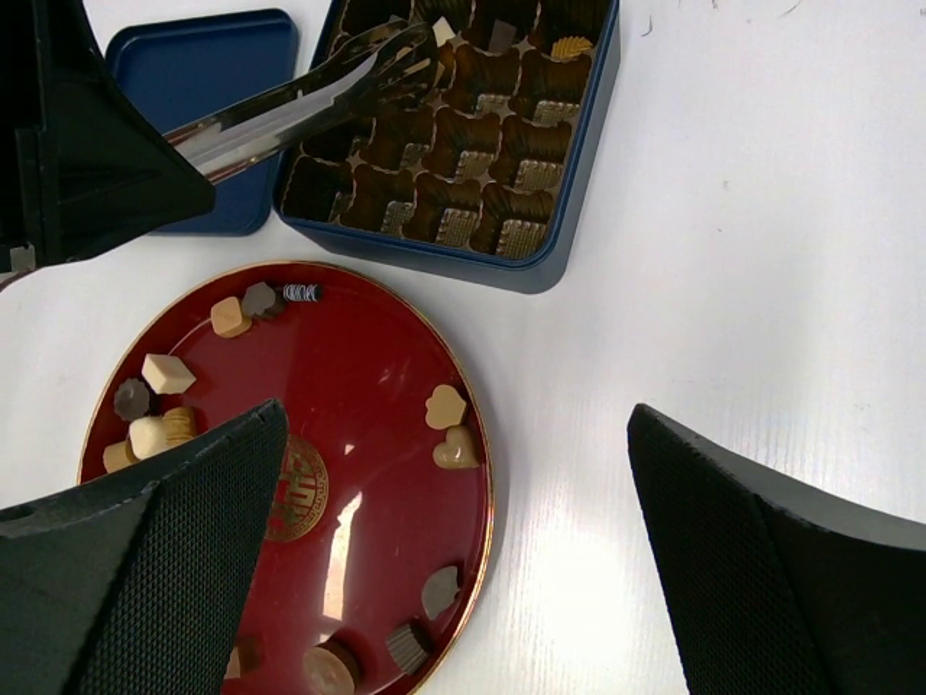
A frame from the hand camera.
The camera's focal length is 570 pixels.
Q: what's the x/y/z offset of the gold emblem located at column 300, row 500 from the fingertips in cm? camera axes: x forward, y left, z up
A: [22.4, 10.6, -8.3]
